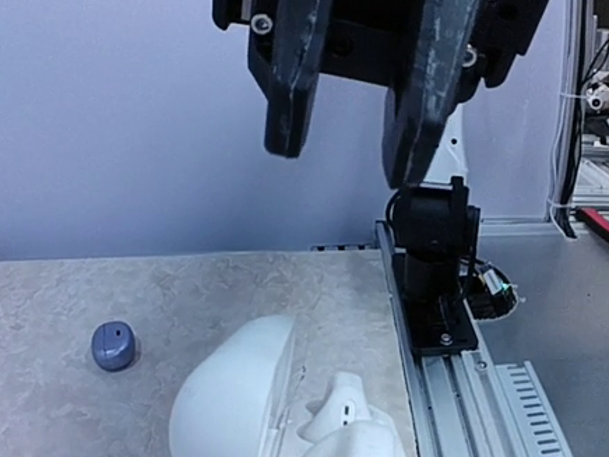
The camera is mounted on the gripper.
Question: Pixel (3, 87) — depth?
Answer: That's 67.4 centimeters.

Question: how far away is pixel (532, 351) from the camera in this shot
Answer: Close to 45.7 centimeters.

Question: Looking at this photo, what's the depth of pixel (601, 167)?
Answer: About 97.0 centimeters.

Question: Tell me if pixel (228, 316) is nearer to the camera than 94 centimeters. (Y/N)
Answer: Y.

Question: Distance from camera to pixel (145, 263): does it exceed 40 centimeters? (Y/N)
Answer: Y.

